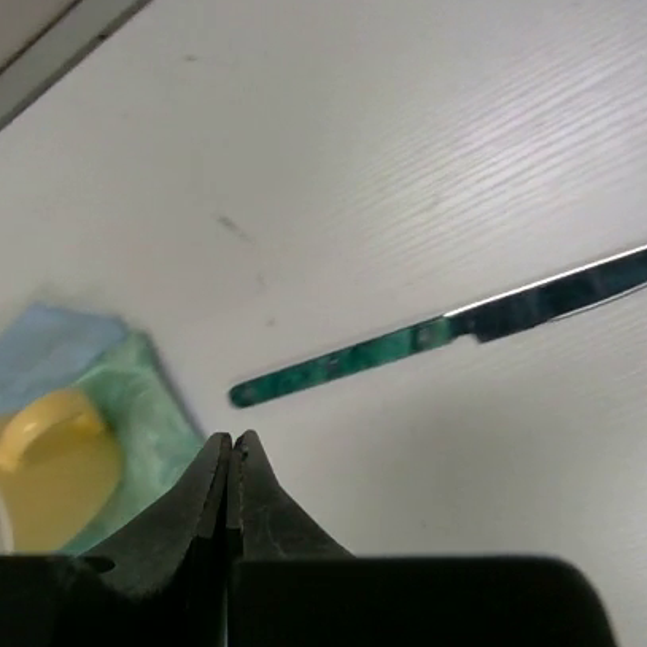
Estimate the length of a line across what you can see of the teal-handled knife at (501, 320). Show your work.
True size ≈ 1.7 cm
Edges: (494, 297), (506, 335)
Size in the image = √((506 - 494)² + (335 - 297)²) = 40 px
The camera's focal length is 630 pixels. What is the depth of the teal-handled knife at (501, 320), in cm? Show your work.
Depth = focal length · true size / size in the image = 630 · 1.7 / 40 = 26.8 cm
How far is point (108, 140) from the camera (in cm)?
33.2
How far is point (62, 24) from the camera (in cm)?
33.7
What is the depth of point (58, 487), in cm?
29.3
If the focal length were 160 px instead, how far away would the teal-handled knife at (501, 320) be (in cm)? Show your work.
Depth = focal length · true size / size in the image = 160 · 1.7 / 40 = 6.8 cm
